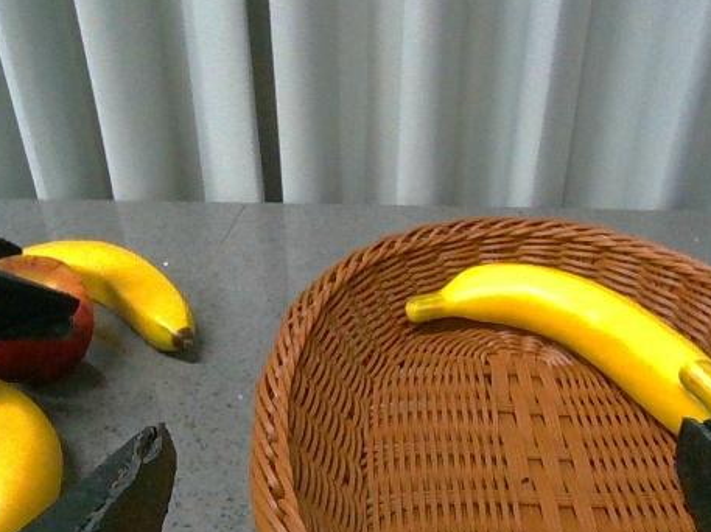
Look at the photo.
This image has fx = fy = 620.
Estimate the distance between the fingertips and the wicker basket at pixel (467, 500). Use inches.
That's about 7.7 in.

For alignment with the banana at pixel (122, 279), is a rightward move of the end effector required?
no

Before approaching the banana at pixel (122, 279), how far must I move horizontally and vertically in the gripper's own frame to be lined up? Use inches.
It's 6.5 in to the left and 5.0 in down in the gripper's frame.

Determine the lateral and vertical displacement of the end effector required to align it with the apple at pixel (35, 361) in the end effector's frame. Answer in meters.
The in-plane displacement from the gripper axis to the apple at pixel (35, 361) amounts to 0.191 m to the left and 0.137 m down.

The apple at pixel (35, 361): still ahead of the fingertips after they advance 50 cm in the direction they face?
no

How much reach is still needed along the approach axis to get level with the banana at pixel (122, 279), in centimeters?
28.8 cm more.

